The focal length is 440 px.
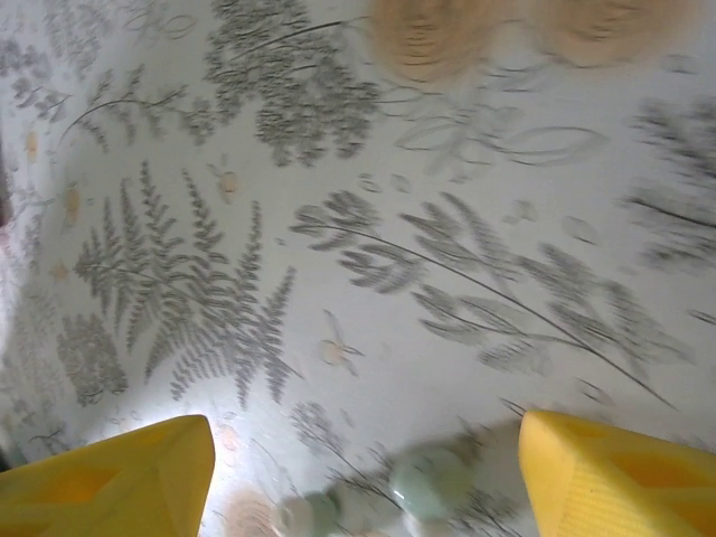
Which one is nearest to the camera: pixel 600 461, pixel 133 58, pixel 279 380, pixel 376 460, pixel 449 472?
pixel 600 461

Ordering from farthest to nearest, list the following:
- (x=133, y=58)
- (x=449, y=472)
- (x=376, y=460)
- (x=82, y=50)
(x=82, y=50) → (x=133, y=58) → (x=376, y=460) → (x=449, y=472)

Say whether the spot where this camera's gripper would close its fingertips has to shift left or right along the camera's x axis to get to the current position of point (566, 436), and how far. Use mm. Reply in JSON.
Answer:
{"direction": "right", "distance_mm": 35}

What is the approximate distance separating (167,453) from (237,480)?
0.370 ft

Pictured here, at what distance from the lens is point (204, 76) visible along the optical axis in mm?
165

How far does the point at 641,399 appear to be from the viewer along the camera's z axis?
0.094m

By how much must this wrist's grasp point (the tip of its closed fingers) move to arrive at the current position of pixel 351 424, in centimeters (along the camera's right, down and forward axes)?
(-0.4, 1.4, 4.5)

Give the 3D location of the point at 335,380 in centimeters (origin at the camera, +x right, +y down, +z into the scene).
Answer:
(-0.8, 3.6, 14.1)

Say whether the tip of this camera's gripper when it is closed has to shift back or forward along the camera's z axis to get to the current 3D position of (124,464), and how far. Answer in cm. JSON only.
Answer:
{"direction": "back", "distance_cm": 2.3}

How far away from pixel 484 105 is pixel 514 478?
94 mm

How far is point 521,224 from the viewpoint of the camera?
0.105 m

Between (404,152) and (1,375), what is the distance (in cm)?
34.9

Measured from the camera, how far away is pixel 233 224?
162 millimetres

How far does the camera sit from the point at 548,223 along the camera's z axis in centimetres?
10.2

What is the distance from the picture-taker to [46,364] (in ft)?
0.877

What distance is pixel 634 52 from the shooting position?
0.090 m

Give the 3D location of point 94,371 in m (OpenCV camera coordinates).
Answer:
(-0.144, 0.056, 0.233)

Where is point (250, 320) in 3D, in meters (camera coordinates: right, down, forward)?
(-0.041, 0.019, 0.161)

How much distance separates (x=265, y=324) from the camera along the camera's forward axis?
6.17 inches

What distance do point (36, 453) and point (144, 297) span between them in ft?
0.595

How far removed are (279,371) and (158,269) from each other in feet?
0.261

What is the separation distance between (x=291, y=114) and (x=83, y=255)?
6.23 inches

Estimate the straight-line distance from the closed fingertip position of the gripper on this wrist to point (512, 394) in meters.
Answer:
0.041

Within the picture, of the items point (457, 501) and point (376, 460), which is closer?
point (457, 501)

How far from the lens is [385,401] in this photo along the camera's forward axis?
131 millimetres

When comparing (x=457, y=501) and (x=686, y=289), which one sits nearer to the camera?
(x=686, y=289)
